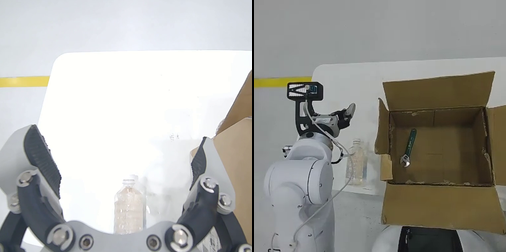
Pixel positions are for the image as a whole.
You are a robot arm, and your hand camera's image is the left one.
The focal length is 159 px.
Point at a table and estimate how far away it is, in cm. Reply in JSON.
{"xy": [114, 93], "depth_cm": 48.0}
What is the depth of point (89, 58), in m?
0.53
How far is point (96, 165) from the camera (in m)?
0.43
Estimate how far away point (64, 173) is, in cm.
43.4
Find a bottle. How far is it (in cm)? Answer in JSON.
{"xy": [129, 207], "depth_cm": 36.0}
